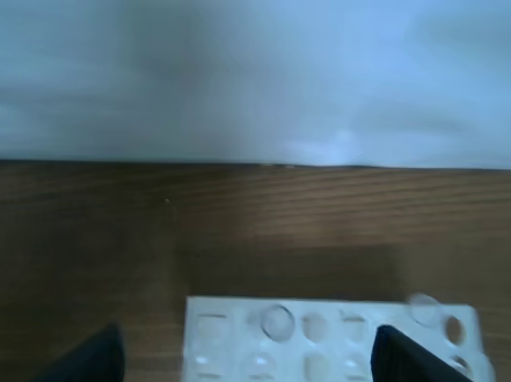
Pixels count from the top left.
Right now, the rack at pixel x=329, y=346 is 14 cm from the gripper tips.
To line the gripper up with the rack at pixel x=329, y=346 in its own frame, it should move 4 cm right and 9 cm down.
